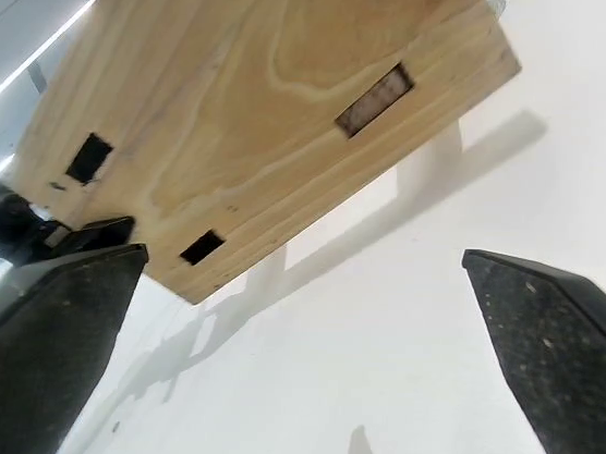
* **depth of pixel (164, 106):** 18.4 cm
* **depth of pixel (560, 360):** 6.1 cm
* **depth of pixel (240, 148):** 19.5 cm
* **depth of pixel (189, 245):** 24.0 cm
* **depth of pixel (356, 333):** 17.0 cm
